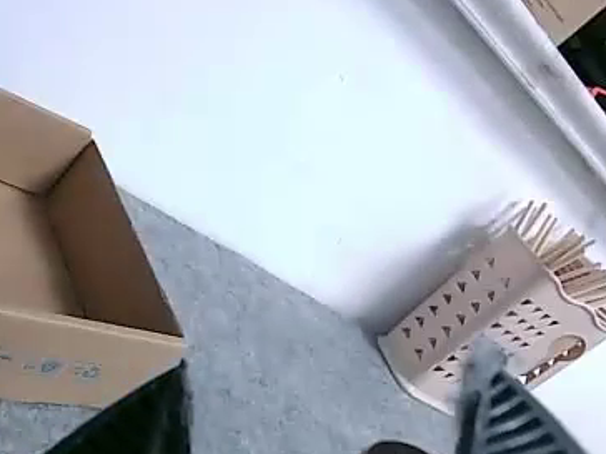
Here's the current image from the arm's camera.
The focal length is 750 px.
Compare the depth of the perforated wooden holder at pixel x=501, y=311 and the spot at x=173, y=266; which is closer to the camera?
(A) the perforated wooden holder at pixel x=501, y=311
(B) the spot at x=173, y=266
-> B
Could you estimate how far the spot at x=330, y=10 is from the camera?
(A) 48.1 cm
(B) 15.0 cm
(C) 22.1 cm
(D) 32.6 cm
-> A
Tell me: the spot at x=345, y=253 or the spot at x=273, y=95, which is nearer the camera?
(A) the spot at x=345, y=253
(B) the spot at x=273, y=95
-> B
